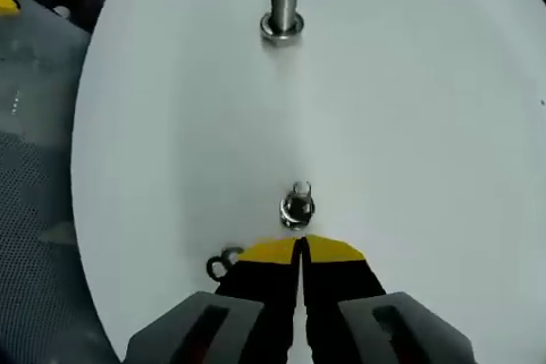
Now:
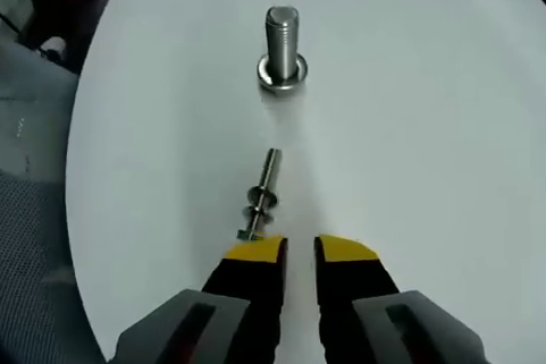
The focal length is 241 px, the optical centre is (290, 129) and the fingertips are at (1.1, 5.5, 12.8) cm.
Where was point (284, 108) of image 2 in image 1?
[282, 56]
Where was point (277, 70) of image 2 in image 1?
[278, 23]
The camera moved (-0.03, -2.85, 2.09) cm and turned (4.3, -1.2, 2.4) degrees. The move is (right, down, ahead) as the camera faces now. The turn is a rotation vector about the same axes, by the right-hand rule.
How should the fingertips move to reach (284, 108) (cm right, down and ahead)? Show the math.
In image 1: (282, 56)
Lens distortion: too large to triangulate
Estimated depth ≈ 17.4 cm
Right of the camera = (x - centre x) * depth / focal length = (284 - 290) * 17.4 / 241 = -0.4 cm
Down from the camera = (y - centre y) * depth / focal length = (108 - 129) * 17.4 / 241 = -1.5 cm
From the fingertips = (right, down, depth) - fingertips = (-0.4, -1.5, 17.4) - (1.1, 5.5, 12.8) = (-1.5, -7.0, 4.6) cm
Is that point where the fingertips would close? no
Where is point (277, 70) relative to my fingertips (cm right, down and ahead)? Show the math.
In image 1: (278, 23)
Lens distortion: too large to triangulate
Estimated depth ≈ 16.0 cm
Right of the camera = (x - centre x) * depth / focal length = (277 - 290) * 16.0 / 241 = -0.9 cm
Down from the camera = (y - centre y) * depth / focal length = (70 - 129) * 16.0 / 241 = -3.9 cm
From the fingertips = (right, down, depth) - fingertips = (-0.9, -3.9, 16.0) - (1.1, 5.5, 12.8) = (-2.0, -9.4, 3.2) cm
Is that point where the fingertips would close? no
